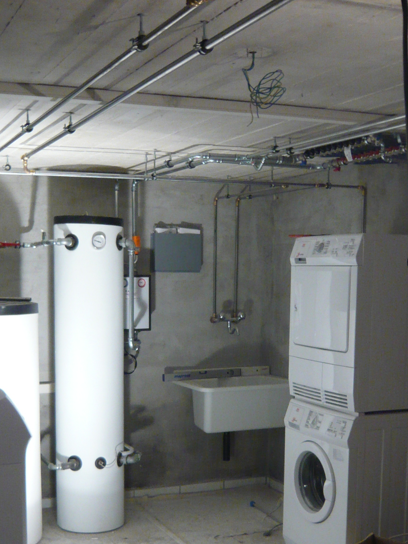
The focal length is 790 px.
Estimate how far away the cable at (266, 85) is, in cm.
221.8
